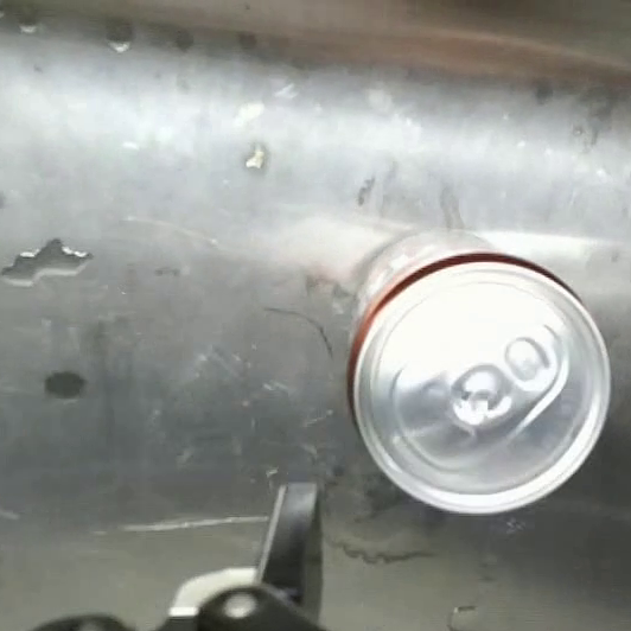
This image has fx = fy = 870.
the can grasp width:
5.5 cm
